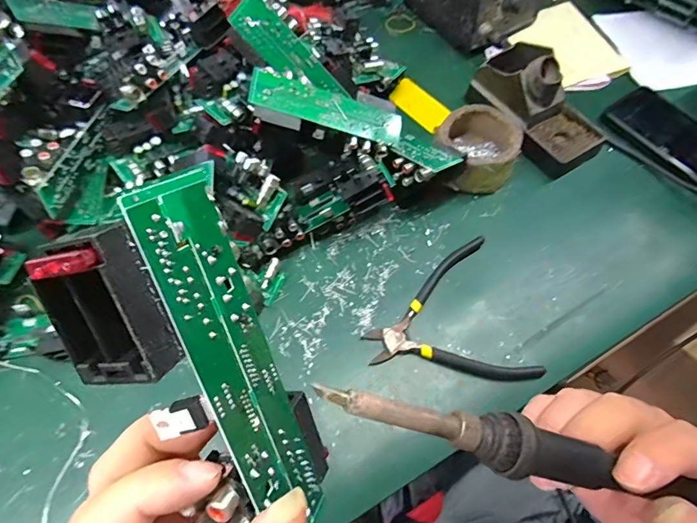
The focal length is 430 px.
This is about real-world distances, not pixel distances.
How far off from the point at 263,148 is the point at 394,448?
30.0cm

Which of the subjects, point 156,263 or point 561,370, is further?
point 561,370

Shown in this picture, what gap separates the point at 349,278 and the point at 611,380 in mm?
658

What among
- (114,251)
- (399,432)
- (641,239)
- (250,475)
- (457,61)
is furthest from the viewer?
(457,61)

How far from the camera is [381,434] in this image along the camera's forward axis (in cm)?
34.5

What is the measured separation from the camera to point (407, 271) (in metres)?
0.415

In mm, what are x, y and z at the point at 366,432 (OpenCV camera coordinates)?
(15, 138, 346)

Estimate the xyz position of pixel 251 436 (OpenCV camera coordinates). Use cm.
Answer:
(-3.3, 6.0, 14.6)

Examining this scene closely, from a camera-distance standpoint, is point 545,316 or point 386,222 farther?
point 386,222

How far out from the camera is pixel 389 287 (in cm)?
40.8

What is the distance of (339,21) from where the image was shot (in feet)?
1.729

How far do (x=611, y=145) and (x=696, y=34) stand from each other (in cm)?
22.5

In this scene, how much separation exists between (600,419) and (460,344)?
194 mm

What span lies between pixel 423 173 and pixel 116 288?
0.324 meters

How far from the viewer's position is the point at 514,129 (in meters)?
0.436

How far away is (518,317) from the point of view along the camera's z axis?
390 millimetres

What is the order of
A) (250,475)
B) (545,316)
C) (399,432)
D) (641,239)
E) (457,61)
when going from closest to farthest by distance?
(250,475)
(399,432)
(545,316)
(641,239)
(457,61)

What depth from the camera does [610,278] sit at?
41.0cm

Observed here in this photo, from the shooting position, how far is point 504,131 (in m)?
0.450

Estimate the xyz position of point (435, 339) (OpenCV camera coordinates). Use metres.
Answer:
(0.078, 0.070, 0.383)

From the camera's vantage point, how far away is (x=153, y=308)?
0.382 feet

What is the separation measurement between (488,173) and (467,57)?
232 millimetres

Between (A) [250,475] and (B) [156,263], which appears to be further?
(A) [250,475]
